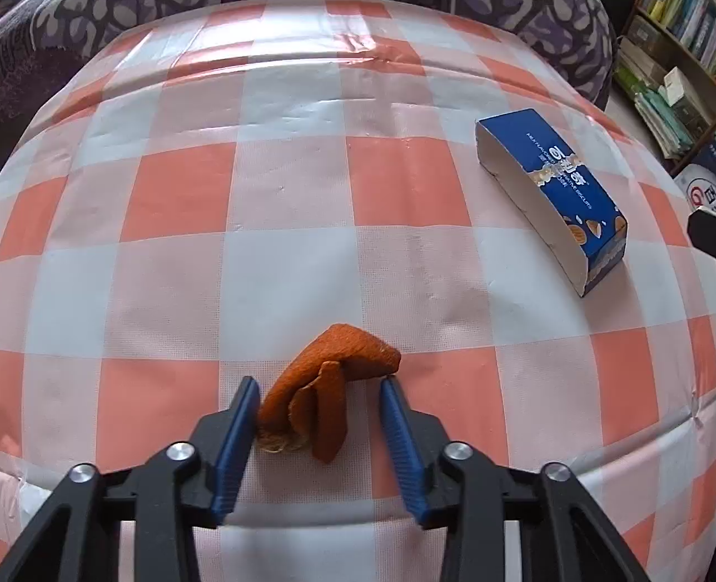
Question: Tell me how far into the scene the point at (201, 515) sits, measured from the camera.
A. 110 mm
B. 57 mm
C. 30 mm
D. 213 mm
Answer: B.

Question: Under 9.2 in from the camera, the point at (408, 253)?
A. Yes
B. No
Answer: A.

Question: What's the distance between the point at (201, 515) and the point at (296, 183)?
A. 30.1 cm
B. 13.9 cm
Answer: B.

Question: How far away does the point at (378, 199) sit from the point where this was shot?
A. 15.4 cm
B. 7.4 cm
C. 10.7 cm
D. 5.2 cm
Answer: A.

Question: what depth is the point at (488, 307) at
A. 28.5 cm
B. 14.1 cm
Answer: B.

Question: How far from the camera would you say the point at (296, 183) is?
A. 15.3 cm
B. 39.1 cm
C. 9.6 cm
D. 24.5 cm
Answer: A.

